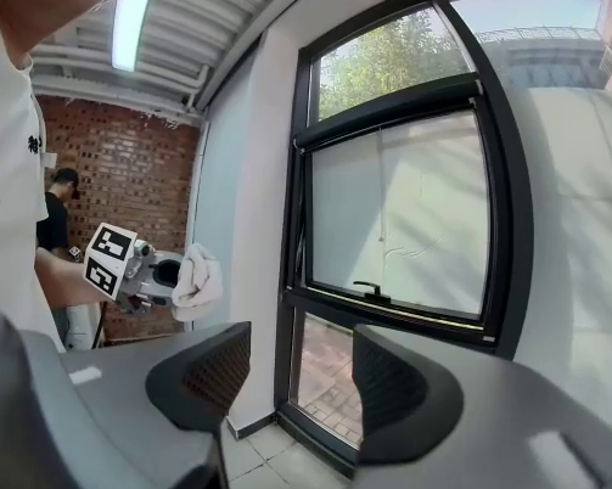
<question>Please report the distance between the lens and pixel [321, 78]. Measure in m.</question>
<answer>Pixel [321, 78] sits about 0.868 meters away.</answer>
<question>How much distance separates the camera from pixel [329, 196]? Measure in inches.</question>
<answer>Approximately 32.4 inches.</answer>
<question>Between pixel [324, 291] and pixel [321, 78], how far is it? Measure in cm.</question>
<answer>About 121.7 centimeters apart.</answer>
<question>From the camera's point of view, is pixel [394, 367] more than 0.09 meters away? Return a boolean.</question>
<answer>False</answer>
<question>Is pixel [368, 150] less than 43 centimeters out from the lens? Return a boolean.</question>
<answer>False</answer>
